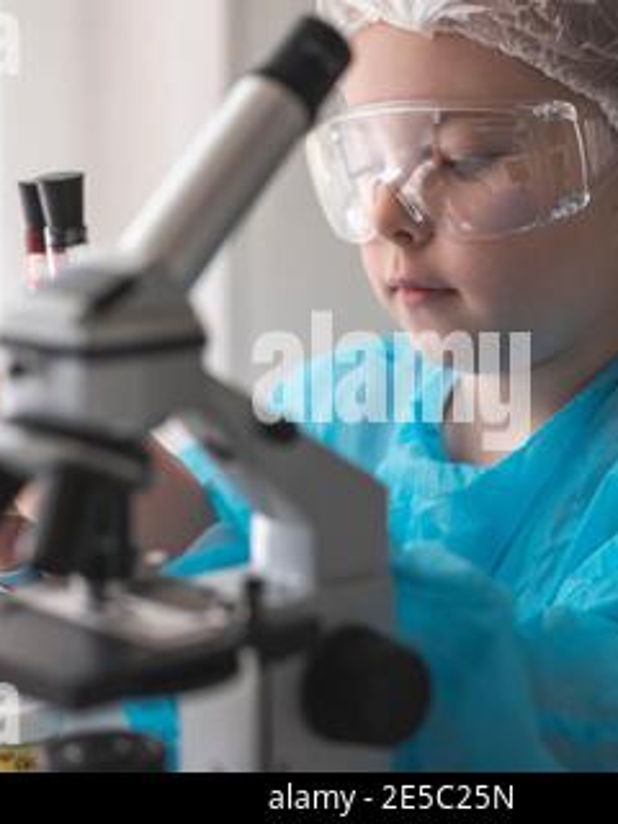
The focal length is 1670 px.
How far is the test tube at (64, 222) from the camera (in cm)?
86.9
